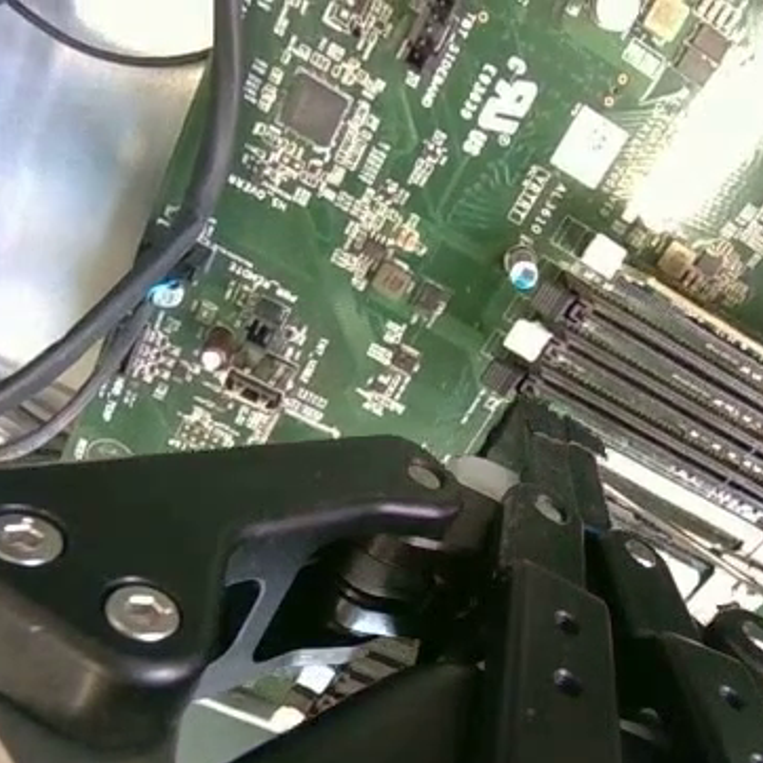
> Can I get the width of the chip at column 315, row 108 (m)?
0.012 m.
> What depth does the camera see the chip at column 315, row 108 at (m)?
0.170 m.
